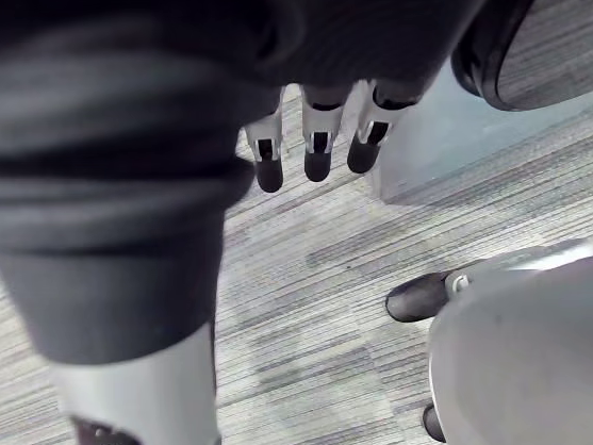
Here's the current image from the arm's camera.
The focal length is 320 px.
How far is it from the point at (x=360, y=166) over to the point at (x=591, y=340)?
a. 0.082 m b. 0.028 m c. 0.140 m d. 0.048 m
Answer: c. 0.140 m
What's the camera depth reading for the point at (x=379, y=366)?
a. 0.609 m b. 0.306 m c. 1.215 m d. 2.421 m
Answer: a. 0.609 m
Tell me how far into the scene the point at (x=410, y=63) sits, measured from the camera.
a. 0.174 m b. 0.065 m c. 0.039 m d. 0.106 m
Answer: b. 0.065 m
From the camera, how far is the point at (x=277, y=0)?
a. 0.043 m b. 0.062 m c. 0.030 m d. 0.089 m
Answer: a. 0.043 m
